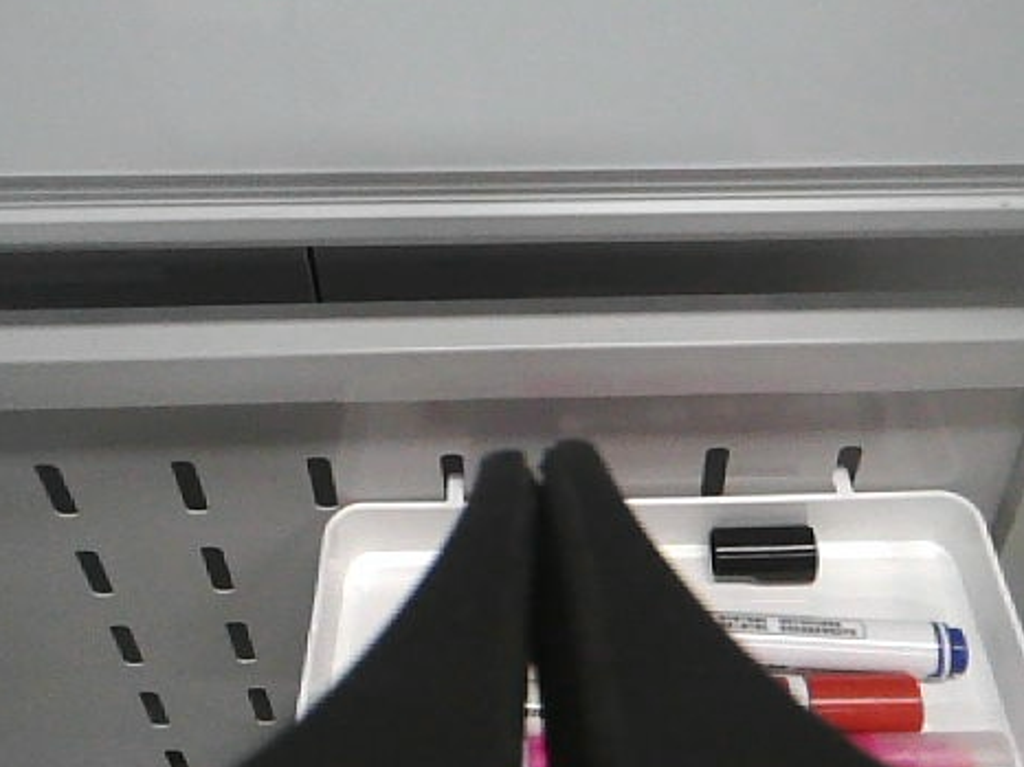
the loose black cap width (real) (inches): 0.7
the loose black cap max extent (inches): 1.2
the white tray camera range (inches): 12.1
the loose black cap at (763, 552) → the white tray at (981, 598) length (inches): 2.4
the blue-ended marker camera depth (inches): 11.9
